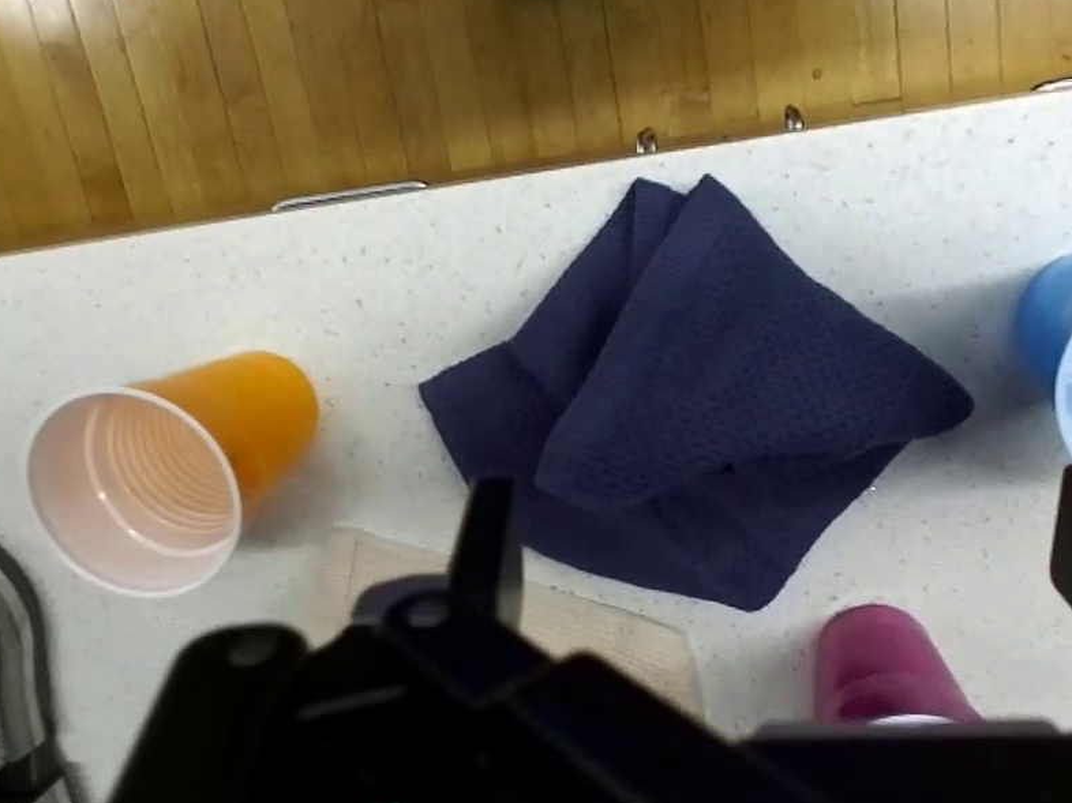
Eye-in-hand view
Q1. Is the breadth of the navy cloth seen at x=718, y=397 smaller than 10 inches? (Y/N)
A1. Y

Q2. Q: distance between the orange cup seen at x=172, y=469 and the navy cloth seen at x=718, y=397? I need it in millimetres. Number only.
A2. 255

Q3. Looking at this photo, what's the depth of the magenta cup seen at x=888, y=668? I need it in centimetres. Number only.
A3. 44.2

